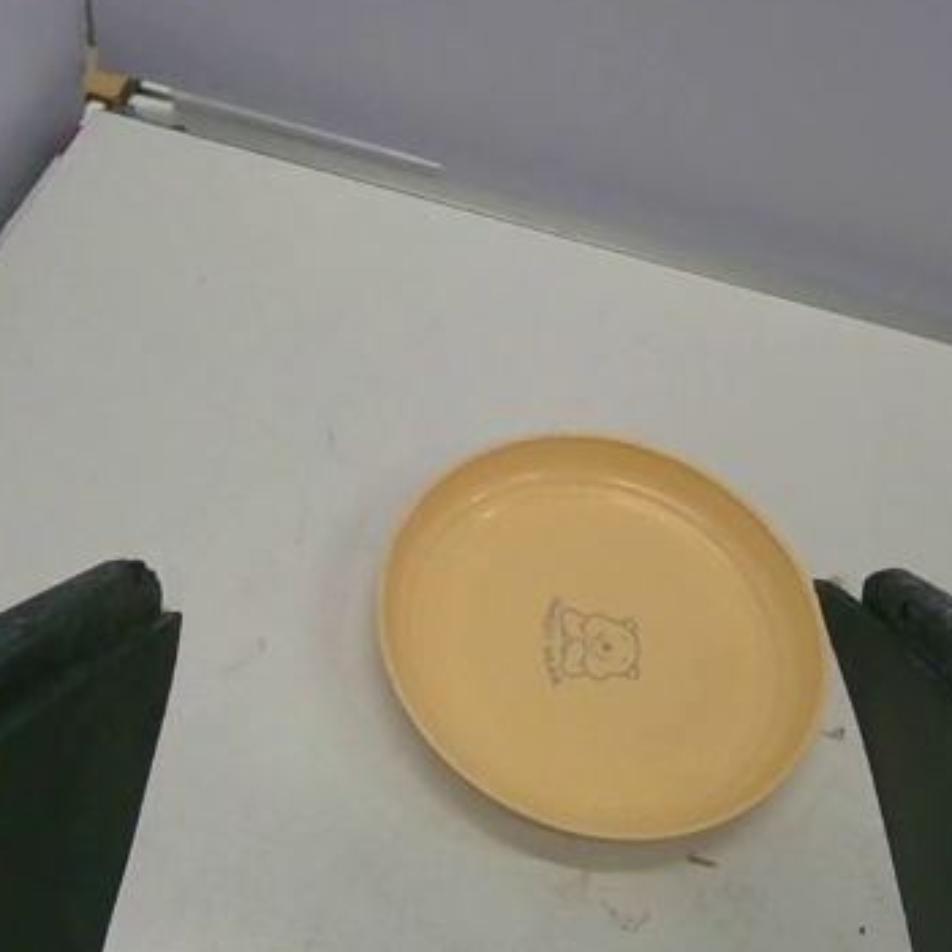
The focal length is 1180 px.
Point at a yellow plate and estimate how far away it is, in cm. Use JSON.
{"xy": [599, 616], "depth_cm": 53.5}
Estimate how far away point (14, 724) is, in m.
0.11
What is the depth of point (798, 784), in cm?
50.9
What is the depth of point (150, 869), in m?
0.43
